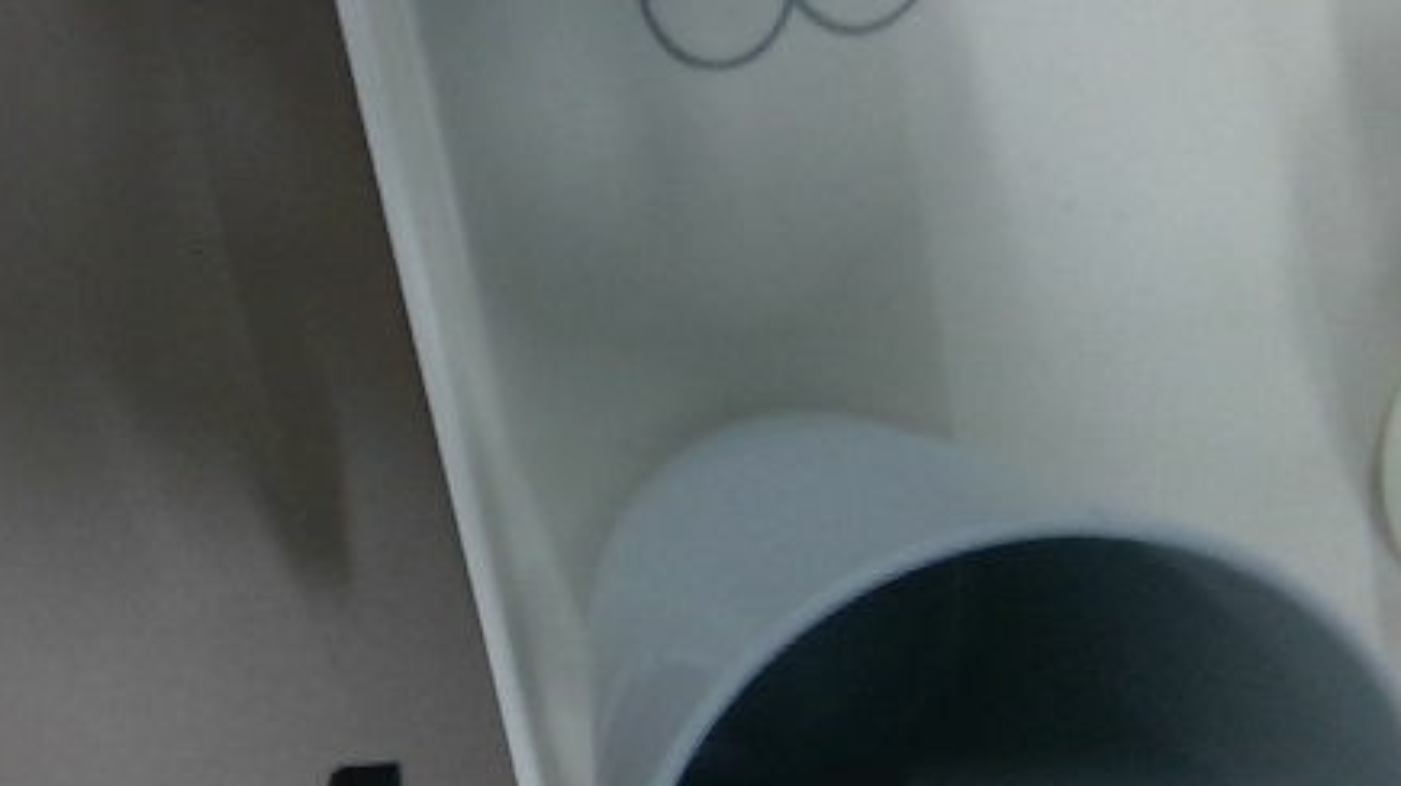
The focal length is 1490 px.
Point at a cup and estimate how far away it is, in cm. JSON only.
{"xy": [1164, 761], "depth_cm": 16.2}
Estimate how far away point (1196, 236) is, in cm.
20.7
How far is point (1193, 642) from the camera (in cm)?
15.7
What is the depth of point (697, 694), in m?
0.132
